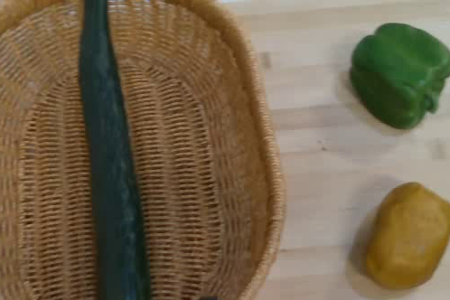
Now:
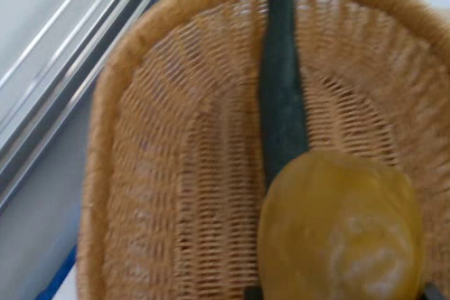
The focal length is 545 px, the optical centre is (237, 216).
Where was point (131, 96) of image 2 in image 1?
out of view
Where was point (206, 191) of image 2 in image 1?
[46, 172]
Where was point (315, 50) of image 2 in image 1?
[138, 42]
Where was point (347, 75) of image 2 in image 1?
[166, 63]
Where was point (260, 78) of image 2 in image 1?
[80, 70]
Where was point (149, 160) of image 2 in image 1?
out of view
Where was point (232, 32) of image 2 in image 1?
[63, 31]
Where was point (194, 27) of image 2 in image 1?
[25, 29]
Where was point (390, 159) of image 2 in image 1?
[202, 131]
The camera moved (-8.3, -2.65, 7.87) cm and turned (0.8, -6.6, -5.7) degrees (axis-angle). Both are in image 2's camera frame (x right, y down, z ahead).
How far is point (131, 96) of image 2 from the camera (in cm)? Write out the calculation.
Match in image 1: out of view, so can't triangulate
Depth ≈ 42.8 cm
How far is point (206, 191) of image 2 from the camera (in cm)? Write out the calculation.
Match in image 1: (46, 172)
Lens distortion: small
Without the rotation = (46, 172) rotated by (-0.8, 6.6, 5.7) degrees = (119, 166)
Shift in x = 119 − 206 = -87 px
Pixels from centre = 119 − 237 = -118 px
Depth = (focal length × move right − pixels from centre × move ahead) ÷ shift = (545 × (-8.3) − (-118) × 7.87) ÷ (-87) = (-4523.5 − (-928.66)) ÷ (-87) = -3594.84 ÷ (-87) = 41.3 cm
